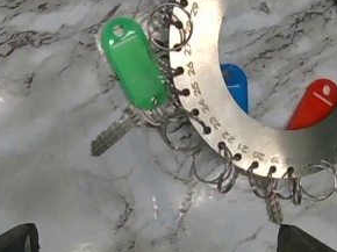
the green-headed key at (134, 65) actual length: 5.0 cm.
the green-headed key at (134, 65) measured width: 2.1 cm.
